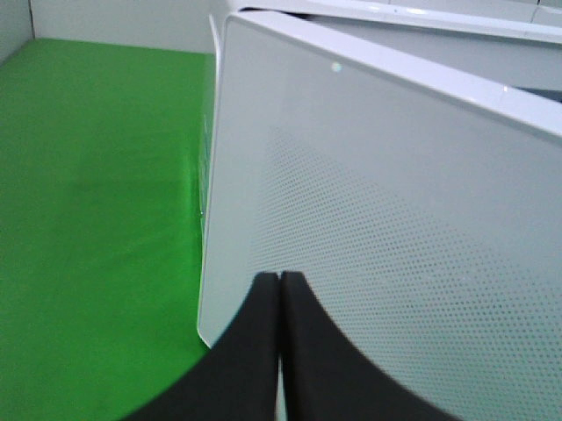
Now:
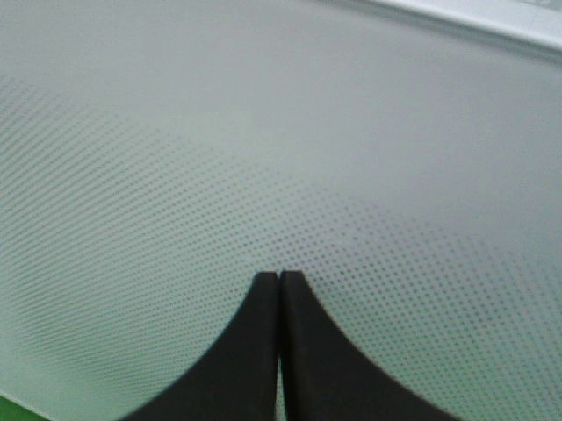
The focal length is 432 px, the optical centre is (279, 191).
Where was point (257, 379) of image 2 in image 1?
on the gripper
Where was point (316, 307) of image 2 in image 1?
on the gripper
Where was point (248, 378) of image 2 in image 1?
on the gripper
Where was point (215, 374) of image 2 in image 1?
on the gripper
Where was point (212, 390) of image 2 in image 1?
on the gripper
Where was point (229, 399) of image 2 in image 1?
on the gripper
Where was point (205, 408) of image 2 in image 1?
on the gripper
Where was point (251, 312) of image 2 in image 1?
on the gripper
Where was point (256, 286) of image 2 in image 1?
on the gripper
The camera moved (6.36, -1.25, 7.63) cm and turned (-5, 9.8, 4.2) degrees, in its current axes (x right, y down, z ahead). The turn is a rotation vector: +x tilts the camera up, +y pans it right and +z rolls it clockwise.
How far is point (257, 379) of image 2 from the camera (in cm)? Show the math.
Same point in image 1: it moves with the camera, so can't triangulate
Depth ≈ 7.0 cm
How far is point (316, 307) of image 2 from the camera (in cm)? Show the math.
Same point in image 1: it moves with the camera, so can't triangulate
Depth ≈ 9.5 cm
